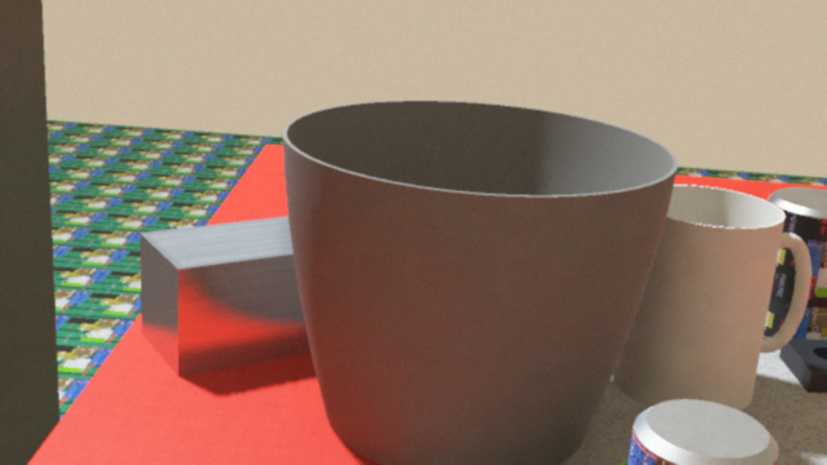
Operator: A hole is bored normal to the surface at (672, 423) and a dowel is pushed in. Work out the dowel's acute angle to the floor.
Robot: 90°
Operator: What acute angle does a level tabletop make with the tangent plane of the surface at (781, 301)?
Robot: 90°
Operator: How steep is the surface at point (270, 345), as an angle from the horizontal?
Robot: 90°
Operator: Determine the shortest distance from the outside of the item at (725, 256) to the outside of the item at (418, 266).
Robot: 12 millimeters
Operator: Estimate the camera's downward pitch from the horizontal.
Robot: 18°
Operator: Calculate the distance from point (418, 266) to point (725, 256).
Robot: 228 millimeters
